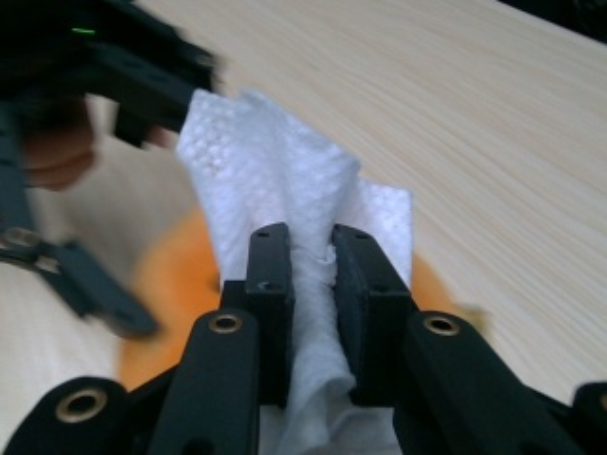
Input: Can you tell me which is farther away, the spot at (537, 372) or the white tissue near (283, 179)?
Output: I think the spot at (537, 372).
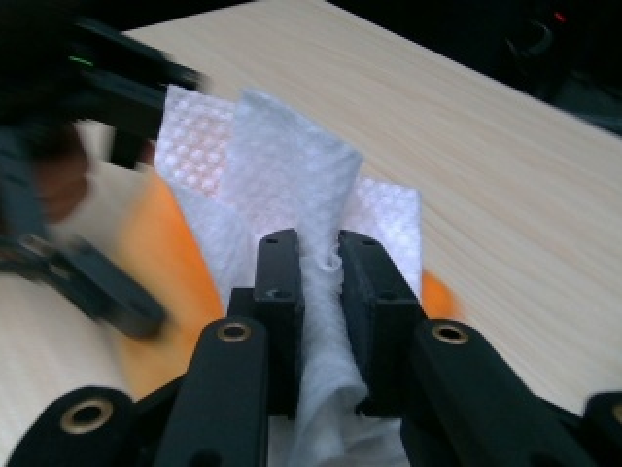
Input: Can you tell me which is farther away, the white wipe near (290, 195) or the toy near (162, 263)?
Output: I think the toy.
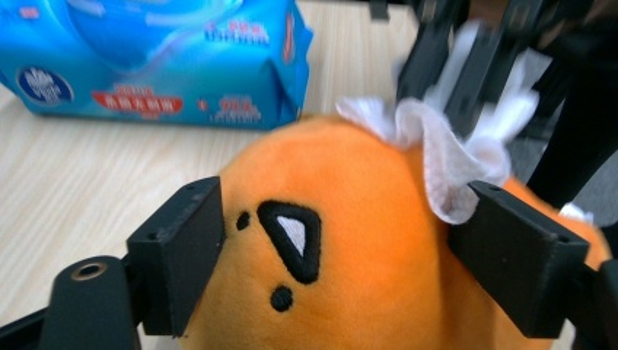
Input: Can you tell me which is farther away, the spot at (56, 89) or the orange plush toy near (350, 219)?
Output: I think the spot at (56, 89).
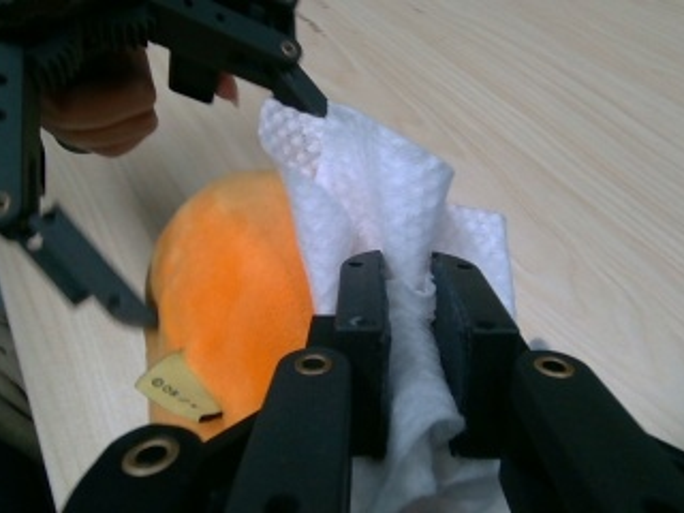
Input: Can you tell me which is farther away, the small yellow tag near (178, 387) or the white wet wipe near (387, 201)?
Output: I think the white wet wipe.
